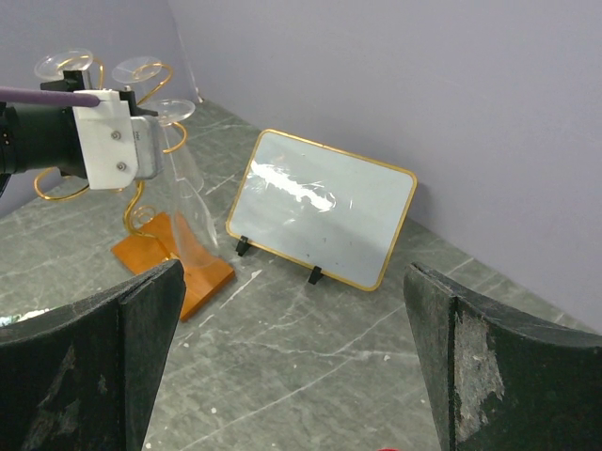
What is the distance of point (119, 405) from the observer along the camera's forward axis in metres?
0.10

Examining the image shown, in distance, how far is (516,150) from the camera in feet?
1.62

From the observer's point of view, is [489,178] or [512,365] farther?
[489,178]

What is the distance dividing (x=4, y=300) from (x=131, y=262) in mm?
227

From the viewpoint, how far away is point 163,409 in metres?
0.53

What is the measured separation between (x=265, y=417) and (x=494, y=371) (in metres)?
0.51

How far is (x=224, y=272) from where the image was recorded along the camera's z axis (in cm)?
64.2

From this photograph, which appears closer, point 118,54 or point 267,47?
point 267,47

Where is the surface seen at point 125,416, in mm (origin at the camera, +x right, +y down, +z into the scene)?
(-49, 52, 99)

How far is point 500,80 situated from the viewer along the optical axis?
45.3 centimetres

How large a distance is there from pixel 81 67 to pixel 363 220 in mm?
451

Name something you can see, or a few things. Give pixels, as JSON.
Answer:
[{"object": "clear wine glass", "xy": [188, 221]}]

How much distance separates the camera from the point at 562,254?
54.0 cm

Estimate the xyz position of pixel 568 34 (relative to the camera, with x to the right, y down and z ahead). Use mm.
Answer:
(270, -196, 379)

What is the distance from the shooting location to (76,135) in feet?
0.91

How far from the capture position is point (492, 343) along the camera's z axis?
0.270ft

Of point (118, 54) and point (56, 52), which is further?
point (118, 54)

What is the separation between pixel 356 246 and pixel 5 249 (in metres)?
0.68
